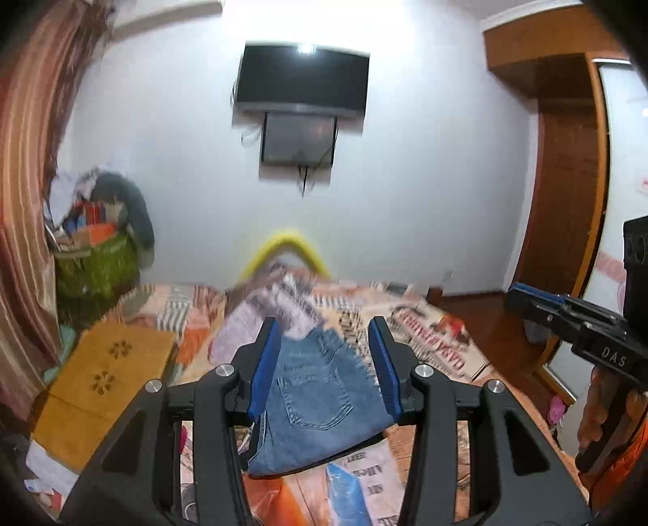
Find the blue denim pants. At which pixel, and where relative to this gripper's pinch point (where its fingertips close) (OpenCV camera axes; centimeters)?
(320, 408), offset (-0.7, 20.9, 23.3)

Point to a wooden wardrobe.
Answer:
(567, 202)

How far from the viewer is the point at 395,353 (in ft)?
0.290

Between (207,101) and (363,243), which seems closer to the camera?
(207,101)

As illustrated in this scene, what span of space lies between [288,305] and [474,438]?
0.652 m

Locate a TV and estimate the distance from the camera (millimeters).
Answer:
(301,81), 1102 millimeters

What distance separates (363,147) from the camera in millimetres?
1373

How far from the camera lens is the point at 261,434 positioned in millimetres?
337

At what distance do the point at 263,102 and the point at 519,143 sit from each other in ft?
6.934

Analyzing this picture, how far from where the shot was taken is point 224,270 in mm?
1502

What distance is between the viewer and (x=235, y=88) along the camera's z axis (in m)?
1.107

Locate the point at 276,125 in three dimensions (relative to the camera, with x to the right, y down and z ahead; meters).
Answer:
(-0.262, -0.736, 1.178)

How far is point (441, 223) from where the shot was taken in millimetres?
1662

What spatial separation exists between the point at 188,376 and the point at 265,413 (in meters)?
0.280

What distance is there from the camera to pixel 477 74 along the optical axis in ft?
4.104

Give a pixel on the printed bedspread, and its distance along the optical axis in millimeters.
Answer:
(424, 340), 620 millimeters

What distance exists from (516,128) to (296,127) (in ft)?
6.344

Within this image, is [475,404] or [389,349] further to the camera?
[389,349]

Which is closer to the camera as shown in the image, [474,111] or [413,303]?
[413,303]

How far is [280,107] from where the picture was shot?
1.140m

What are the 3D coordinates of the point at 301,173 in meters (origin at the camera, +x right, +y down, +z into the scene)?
(-0.136, -0.512, 1.374)

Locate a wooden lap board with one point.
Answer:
[101,383]
